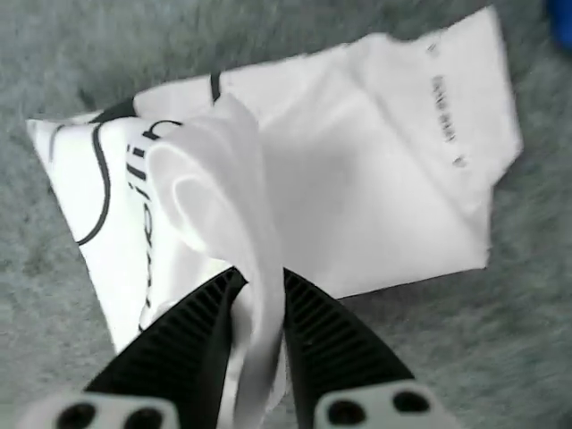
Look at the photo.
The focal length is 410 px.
What's the 3D distance the white shirt at column 384, row 178 to the surface at column 251, row 56?
=> The distance separating the white shirt at column 384, row 178 and the surface at column 251, row 56 is roughly 82 mm.
Measure how far the surface at column 442, row 82 and the surface at column 374, row 254 are from each other.
=> The Euclidean distance from the surface at column 442, row 82 to the surface at column 374, row 254 measures 83 mm.
Tell me how far into the scene the surface at column 251, row 56 sits, measured from the camera.
=> As far as I can tell, the surface at column 251, row 56 is 181 mm from the camera.
Between the surface at column 403, row 166 and the surface at column 485, row 320, how far is it?
=> The direct distance between the surface at column 485, row 320 and the surface at column 403, row 166 works out to 107 mm.
What depth would a depth sensor at the camera report for the white shirt at column 384, row 178?
=> The white shirt at column 384, row 178 lies at roughly 191 mm from the camera.
Next, the distance between the surface at column 332, row 190 and the surface at column 476, row 128.
=> In the real scene, the surface at column 332, row 190 and the surface at column 476, row 128 are separated by 72 mm, point to point.
Between the surface at column 485, row 320 and the surface at column 476, row 128, which is further from where the shot was taken?
=> Between the surface at column 476, row 128 and the surface at column 485, row 320, the greater distance from the camera belongs to the surface at column 485, row 320.
